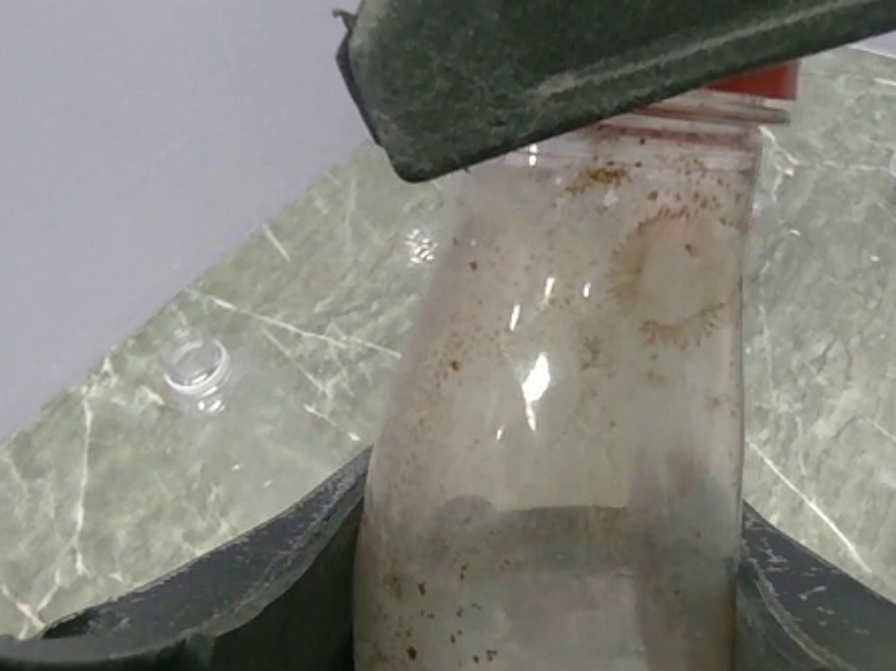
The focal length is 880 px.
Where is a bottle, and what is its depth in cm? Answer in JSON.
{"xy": [547, 554], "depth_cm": 9.0}
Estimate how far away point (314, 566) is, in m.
0.092
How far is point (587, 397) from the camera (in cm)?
8.9
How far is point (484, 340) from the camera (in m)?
0.090
